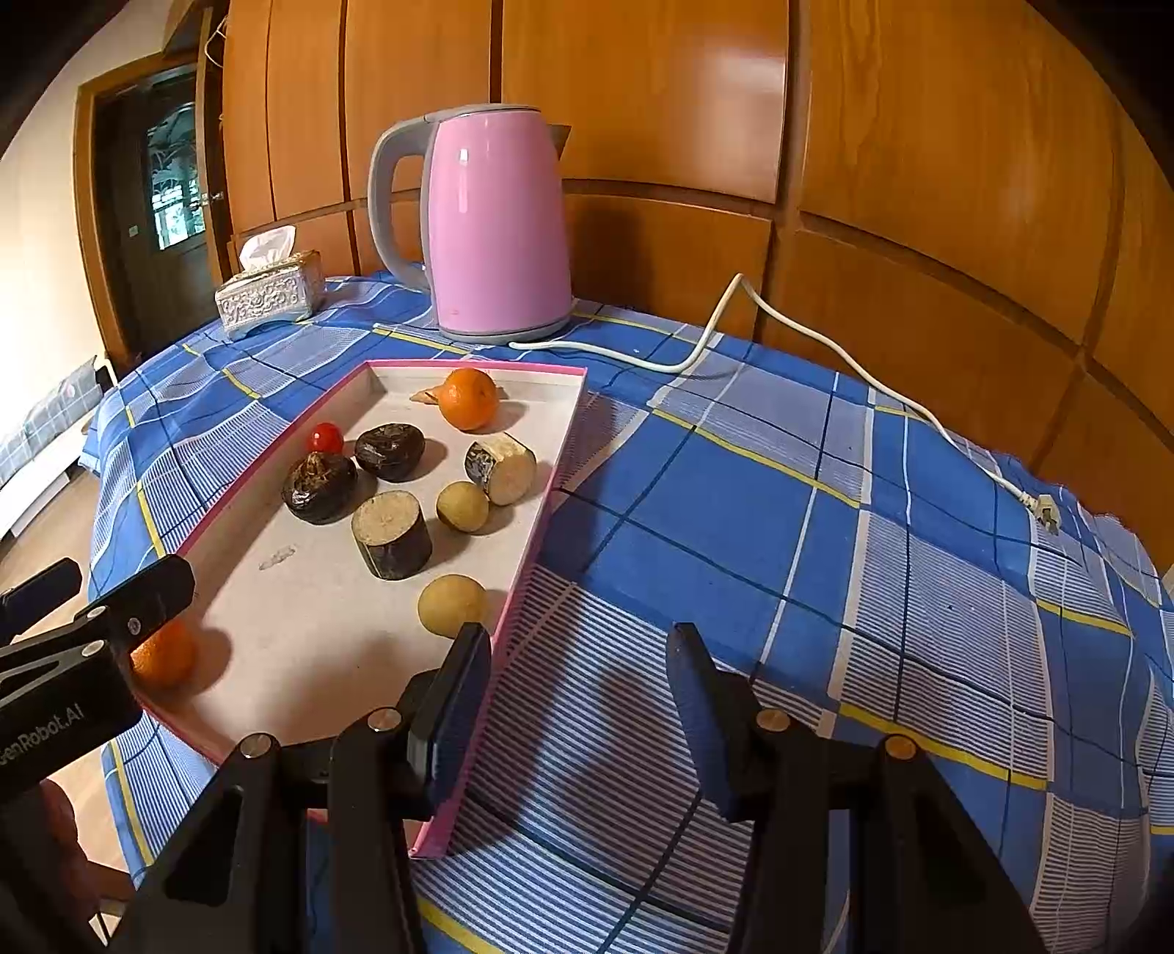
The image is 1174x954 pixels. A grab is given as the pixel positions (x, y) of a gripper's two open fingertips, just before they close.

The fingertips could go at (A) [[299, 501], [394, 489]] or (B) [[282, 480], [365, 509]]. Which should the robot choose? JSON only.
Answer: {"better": "B", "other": "finger_hits_object"}

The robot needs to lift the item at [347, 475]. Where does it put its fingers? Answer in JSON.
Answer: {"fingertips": [[278, 497], [367, 490]]}

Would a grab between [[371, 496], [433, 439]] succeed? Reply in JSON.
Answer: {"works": true}

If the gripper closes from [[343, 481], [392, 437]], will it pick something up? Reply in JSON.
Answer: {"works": false, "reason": "blocked"}

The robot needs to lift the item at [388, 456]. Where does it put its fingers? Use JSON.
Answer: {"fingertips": [[344, 455], [436, 480]]}

